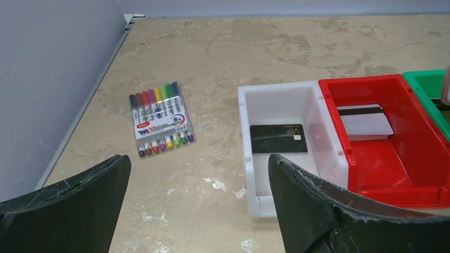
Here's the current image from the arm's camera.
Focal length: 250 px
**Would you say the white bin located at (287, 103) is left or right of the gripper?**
right

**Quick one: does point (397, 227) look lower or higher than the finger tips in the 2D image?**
lower

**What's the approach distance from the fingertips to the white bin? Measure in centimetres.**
19.6 centimeters

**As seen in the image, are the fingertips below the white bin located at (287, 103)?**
yes

